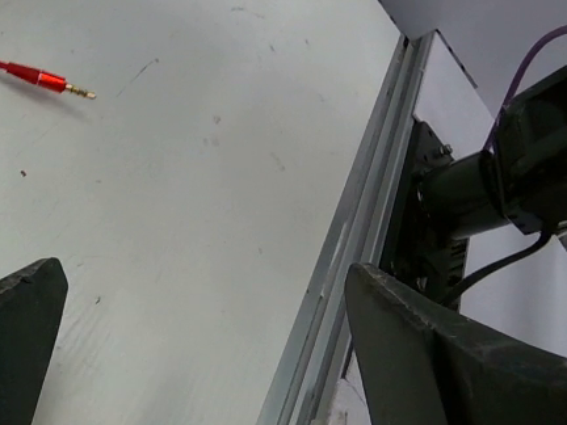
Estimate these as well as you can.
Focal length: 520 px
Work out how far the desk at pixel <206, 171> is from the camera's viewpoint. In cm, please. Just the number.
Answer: 28.3
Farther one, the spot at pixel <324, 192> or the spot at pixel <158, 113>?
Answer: spot at pixel <324, 192>
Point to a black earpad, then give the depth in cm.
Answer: No black earpad in view.
